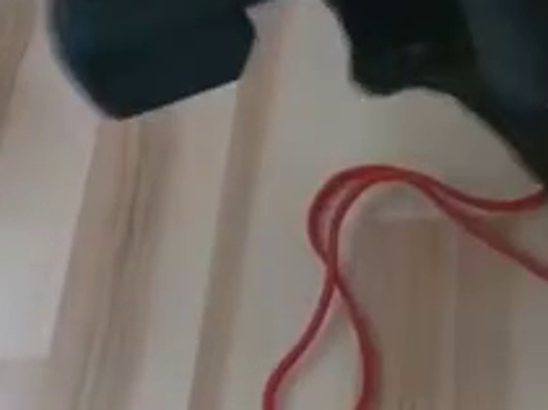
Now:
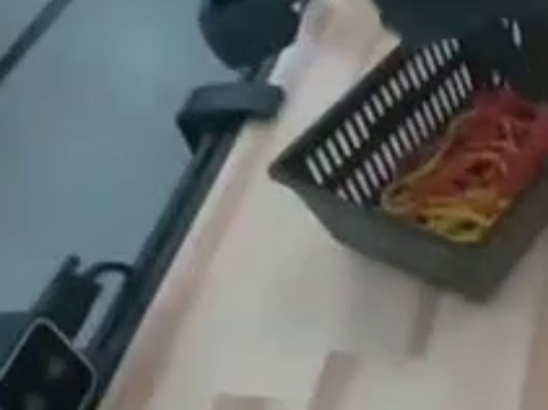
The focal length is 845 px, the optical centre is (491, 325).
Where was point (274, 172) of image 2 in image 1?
out of view
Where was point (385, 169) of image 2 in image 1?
out of view
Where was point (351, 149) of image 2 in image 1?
out of view
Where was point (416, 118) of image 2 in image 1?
out of view
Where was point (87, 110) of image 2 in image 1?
out of view
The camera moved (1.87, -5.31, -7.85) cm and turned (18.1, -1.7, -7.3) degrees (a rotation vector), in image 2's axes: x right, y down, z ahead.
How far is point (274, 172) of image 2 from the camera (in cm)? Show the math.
In image 1: out of view, so can't triangulate
Estimated depth ≈ 35.7 cm
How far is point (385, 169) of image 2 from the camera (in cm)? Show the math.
In image 1: out of view, so can't triangulate
Estimated depth ≈ 41.2 cm
